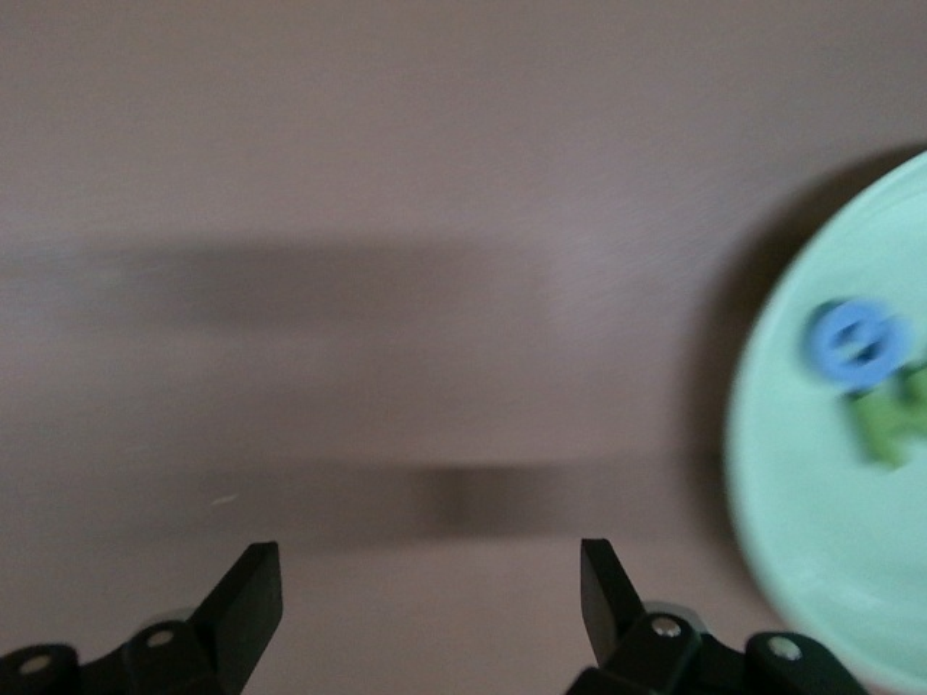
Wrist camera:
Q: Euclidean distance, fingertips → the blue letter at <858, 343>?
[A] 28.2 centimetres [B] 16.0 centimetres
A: [B] 16.0 centimetres
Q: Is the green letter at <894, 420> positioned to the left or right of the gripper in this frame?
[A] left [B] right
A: [B] right
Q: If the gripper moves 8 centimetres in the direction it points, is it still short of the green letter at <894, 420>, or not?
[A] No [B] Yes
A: [A] No
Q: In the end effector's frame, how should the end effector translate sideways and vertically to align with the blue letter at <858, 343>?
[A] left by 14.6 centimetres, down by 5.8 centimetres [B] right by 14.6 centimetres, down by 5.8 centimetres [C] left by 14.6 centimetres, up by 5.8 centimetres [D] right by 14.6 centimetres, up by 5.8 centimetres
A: [D] right by 14.6 centimetres, up by 5.8 centimetres
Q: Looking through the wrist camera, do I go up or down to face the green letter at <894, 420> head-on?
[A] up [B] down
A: [A] up
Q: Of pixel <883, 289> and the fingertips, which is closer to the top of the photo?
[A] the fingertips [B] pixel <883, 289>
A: [B] pixel <883, 289>
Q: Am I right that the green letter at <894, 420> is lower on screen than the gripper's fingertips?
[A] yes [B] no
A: [B] no
